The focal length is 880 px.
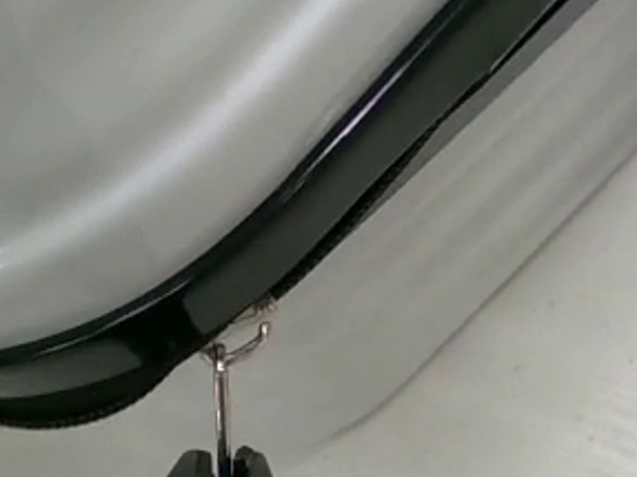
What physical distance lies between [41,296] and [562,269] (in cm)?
17.3

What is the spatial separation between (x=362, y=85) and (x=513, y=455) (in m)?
0.138

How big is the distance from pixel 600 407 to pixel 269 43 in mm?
155

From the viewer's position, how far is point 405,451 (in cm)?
23.9

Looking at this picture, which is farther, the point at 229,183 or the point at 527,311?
the point at 527,311

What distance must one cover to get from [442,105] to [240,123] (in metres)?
0.034

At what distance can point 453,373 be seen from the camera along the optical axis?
0.809 feet

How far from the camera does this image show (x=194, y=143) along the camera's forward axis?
0.114 m

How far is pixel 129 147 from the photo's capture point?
0.111m

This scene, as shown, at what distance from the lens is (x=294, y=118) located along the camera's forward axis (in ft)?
0.394

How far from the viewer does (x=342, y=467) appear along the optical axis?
0.243 meters

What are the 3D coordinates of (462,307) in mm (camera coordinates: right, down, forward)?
(39, 19, 242)

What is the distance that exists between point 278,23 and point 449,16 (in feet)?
0.093

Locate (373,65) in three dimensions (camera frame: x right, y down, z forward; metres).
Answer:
(0.007, -0.024, 0.126)

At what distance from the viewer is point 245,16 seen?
4.43 inches

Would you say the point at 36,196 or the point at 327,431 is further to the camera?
the point at 327,431

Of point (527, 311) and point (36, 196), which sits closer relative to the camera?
point (36, 196)

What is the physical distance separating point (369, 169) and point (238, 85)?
2.5cm

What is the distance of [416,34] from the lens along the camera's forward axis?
130 millimetres

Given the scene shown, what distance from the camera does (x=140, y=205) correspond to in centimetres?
11.2

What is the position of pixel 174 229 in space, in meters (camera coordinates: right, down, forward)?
(-0.019, -0.001, 0.116)
